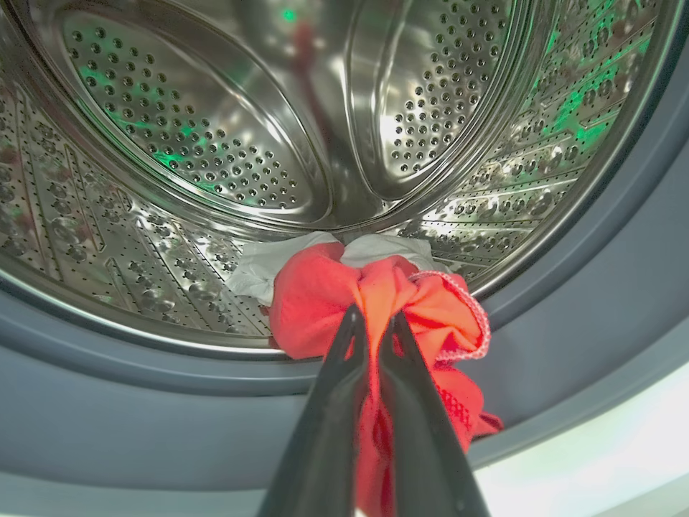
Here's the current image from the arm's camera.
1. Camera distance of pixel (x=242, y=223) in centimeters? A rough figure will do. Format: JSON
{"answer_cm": 44}
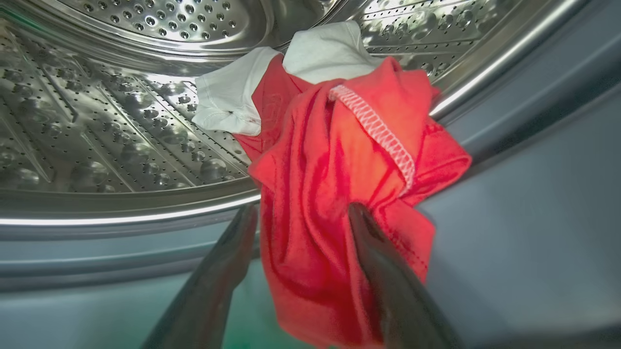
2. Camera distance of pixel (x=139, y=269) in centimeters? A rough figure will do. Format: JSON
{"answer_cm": 10}
